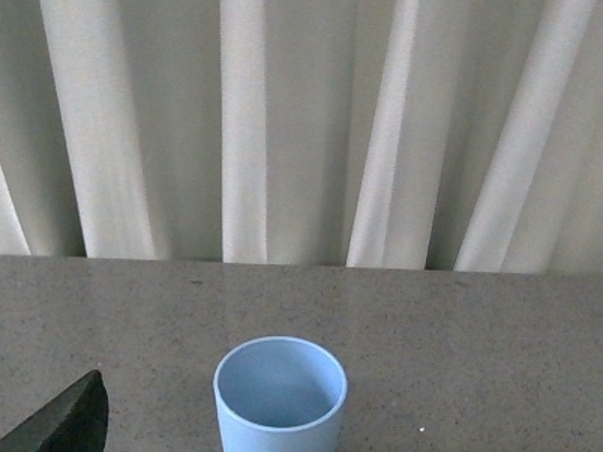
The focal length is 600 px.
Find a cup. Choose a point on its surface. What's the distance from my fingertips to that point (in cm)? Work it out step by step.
Where the fingertips would meet: pixel (347, 393), depth ~ 10.2 cm
Cup: pixel (281, 386), depth ~ 40.4 cm
Forward = object depth - fingertip depth = 40.4 - 10.2 = 30.2 cm
Right of the fingertips ~ -1.8 cm
Down from the fingertips ~ 5.9 cm
Total distance = sqrt(forward**2 + right**2 + down**2) = sqrt(30.2**2 + (-1.8)**2 + 5.9**2) = 30.8 cm
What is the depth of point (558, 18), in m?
0.487
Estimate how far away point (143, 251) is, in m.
0.660
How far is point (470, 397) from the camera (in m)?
0.493
